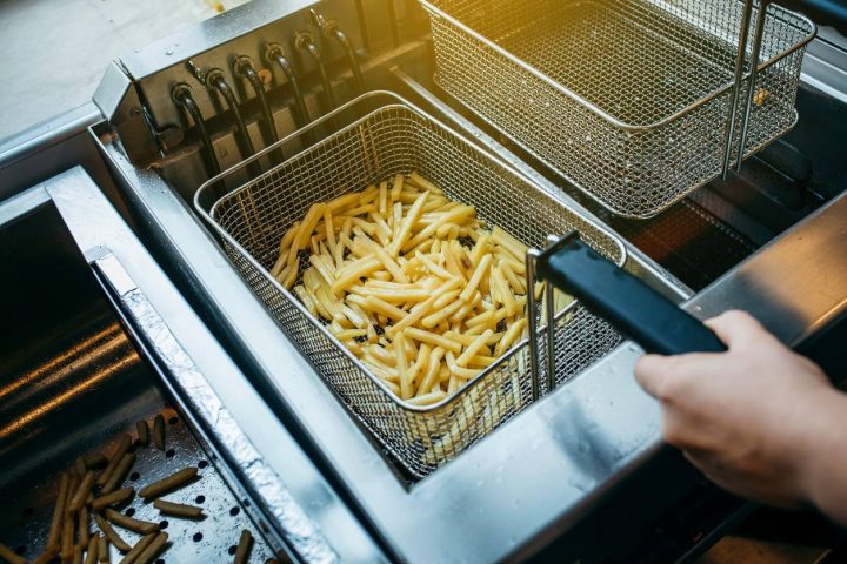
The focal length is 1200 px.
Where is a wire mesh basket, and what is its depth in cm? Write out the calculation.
Location: (460, 181)
Edge pixels: (280, 142), (531, 400)
Span in pixels = sqrt((531 - 280)^2 + (400 - 142)^2) = 360 px
True span: about 29.7 cm
Distance from the camera = focal length * true span / span in pixels = 1200 * 29.7 / 360 = 99.0 cm
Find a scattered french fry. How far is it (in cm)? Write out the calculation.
Location: (58, 511)
Edge pixels: (52, 545), (65, 472)
Span in pixels = sqrt((65 - 52)^2 + (545 - 472)^2) = 74 px
True span: about 6.2 cm
Distance from the camera = focal length * true span / span in pixels = 1200 * 6.2 / 74 = 100.5 cm
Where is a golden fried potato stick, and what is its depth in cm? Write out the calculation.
Location: (168, 483)
Edge pixels: (141, 496), (197, 470)
Span in pixels = sqrt((197 - 141)^2 + (496 - 470)^2) = 62 px
True span: about 5.2 cm
Distance from the camera = focal length * true span / span in pixels = 1200 * 5.2 / 62 = 100.6 cm
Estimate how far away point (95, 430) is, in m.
1.092
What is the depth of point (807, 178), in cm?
103.8
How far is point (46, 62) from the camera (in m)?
1.162
